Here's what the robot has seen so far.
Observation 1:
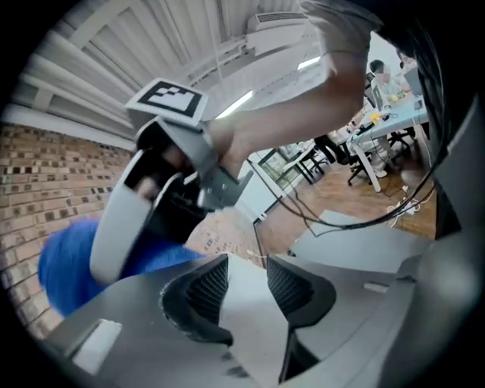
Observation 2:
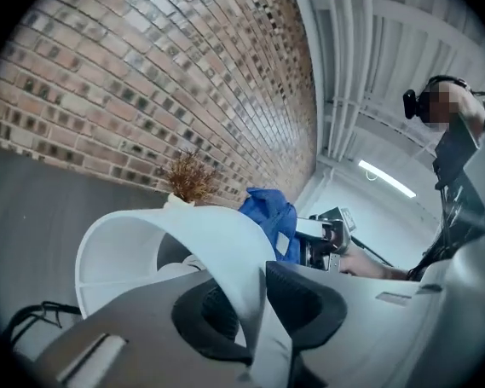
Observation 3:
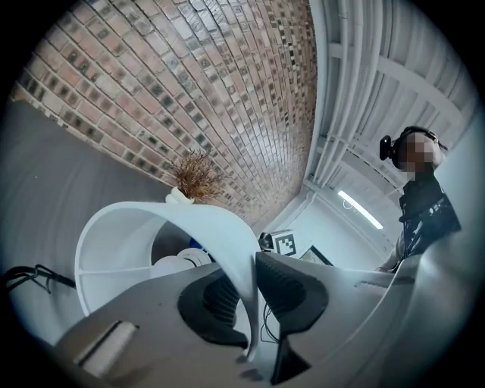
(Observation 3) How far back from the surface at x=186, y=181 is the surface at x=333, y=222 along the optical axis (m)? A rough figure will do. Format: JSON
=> {"estimate_m": 2.4}
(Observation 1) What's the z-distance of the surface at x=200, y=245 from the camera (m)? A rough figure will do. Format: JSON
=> {"estimate_m": 0.9}
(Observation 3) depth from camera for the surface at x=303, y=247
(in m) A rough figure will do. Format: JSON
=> {"estimate_m": 2.9}
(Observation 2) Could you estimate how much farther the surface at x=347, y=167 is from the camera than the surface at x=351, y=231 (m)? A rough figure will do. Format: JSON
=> {"estimate_m": 2.1}
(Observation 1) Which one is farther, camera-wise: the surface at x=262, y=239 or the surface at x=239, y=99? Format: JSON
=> {"estimate": "surface at x=262, y=239"}
